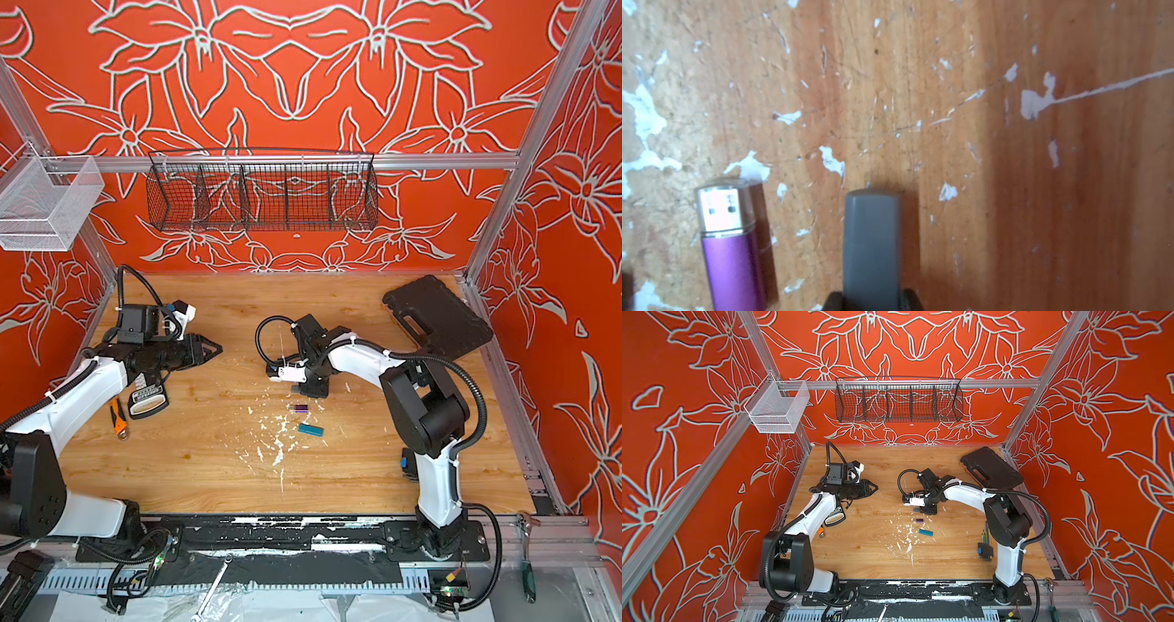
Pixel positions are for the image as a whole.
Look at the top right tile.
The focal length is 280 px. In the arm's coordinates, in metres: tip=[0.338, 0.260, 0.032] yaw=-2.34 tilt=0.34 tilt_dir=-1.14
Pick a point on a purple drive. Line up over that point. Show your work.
Purple drive: at (734, 275)
Spot straight below the gripper: (874, 309)
Offset right in the image ≈ -0.049 m
Offset up in the image ≈ 0.007 m
Image right, in the arm's axes = (cos(yaw), sin(yaw)) = (cos(-2.34), sin(-2.34)) = (-0.696, -0.718)
Image up, in the arm's axes = (-sin(yaw), cos(yaw)) = (0.718, -0.696)
Move = offset right × image right + offset up × image up = -0.049 × (-0.696, -0.718) + 0.007 × (0.718, -0.696) = (0.039, 0.030) m
Goal = tip + move = (0.338, 0.260) + (0.039, 0.030) = (0.377, 0.290) m
Distance to move = √(0.039² + 0.030²) = 0.049 m
Already lined up (within 0.02 m)? 0.049 ≥ 0.02, so no
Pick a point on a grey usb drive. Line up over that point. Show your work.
Grey usb drive: at (872, 248)
Spot straight below the gripper: (874, 309)
Offset right in the image ≈ -0.001 m
Offset up in the image ≈ 0.020 m
Image right, in the arm's axes = (cos(yaw), sin(yaw)) = (cos(-2.34), sin(-2.34)) = (-0.696, -0.718)
Image up, in the arm's axes = (-sin(yaw), cos(yaw)) = (0.718, -0.696)
Move = offset right × image right + offset up × image up = -0.001 × (-0.696, -0.718) + 0.020 × (0.718, -0.696) = (0.015, -0.013) m
Goal = tip + move = (0.338, 0.260) + (0.015, -0.013) = (0.353, 0.247) m
Distance to move = √(0.015² + (-0.013)²) = 0.01985 m
Already lined up (within 0.02 m)? 0.01985 < 0.02, so yes
